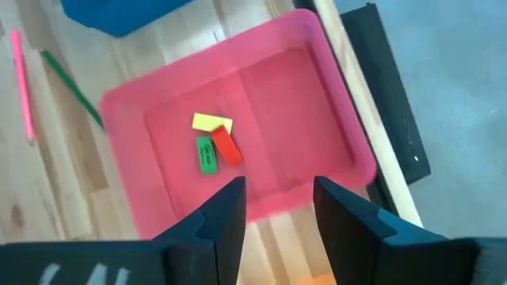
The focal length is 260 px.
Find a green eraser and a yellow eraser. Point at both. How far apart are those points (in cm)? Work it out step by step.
Green eraser: at (204, 146), depth ≈ 32.3 cm
Yellow eraser: at (207, 123), depth ≈ 32.3 cm
Offset across the image ≈ 2.9 cm
Depth offset = 32.3 − 32.3 = 0.0 cm
Straight-line distance = √(offset across the image² + depth offset²) = √(2.9² + 0.0²) = 2.9 cm
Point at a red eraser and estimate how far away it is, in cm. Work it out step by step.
Pixel: (220, 137)
Opposite edges: (216, 129), (236, 164)
Apparent span = √((236 − 216)² + (164 − 129)²) = 40 px
Actual span ≈ 5.0 cm
Depth = focal length × actual span ÷ apparent span = 260 × 5.0 ÷ 40 = 32.5 cm
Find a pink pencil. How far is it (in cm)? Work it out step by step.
Pixel: (14, 34)
Opposite edges: (14, 30), (31, 142)
Apparent span = √((31 − 14)² + (142 − 30)²) = 113 px
Actual span ≈ 17.0 cm
Depth = focal length × actual span ÷ apparent span = 260 × 17.0 ÷ 113 = 39.1 cm
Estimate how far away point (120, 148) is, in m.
0.29
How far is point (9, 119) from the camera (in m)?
0.38
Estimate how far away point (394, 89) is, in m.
0.91
